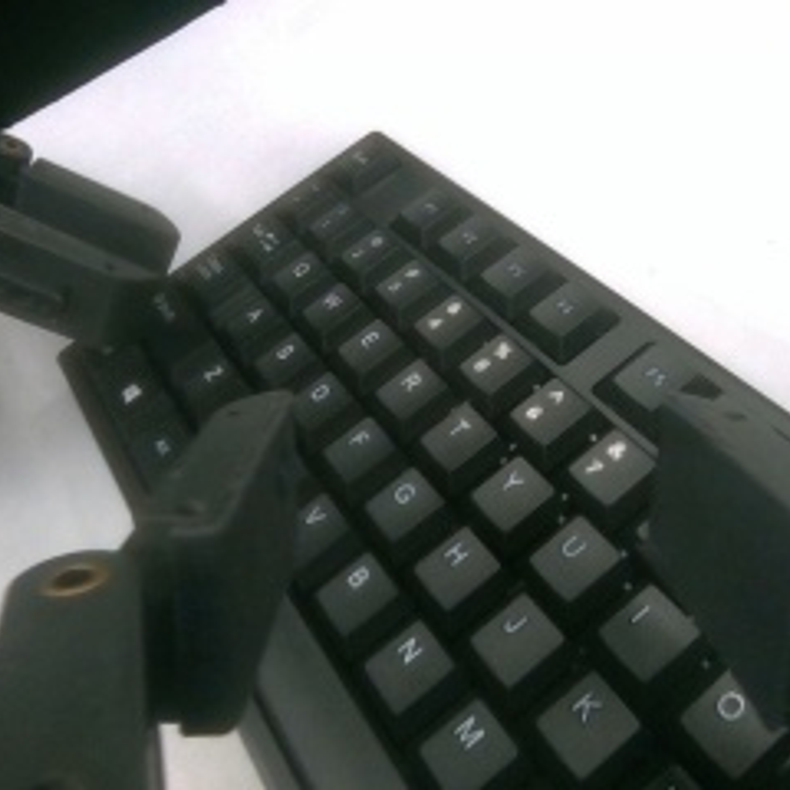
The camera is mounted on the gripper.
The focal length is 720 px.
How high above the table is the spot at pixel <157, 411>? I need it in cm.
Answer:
It's 1.8 cm up.
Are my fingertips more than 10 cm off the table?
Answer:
Nope.
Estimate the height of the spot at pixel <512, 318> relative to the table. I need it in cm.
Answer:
It's 2.0 cm up.
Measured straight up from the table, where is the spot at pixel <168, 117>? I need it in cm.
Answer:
Its height is 0.0 cm.
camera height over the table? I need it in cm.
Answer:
It's 15.8 cm up.
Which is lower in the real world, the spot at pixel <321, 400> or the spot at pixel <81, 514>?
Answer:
The spot at pixel <81, 514> is lower.
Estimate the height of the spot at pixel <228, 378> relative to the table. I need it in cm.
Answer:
It's 2.0 cm up.
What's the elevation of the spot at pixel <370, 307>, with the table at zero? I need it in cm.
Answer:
Its height is 1.7 cm.
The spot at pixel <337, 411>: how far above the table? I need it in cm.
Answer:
Its height is 2.1 cm.
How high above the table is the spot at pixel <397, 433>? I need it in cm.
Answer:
It's 1.9 cm up.
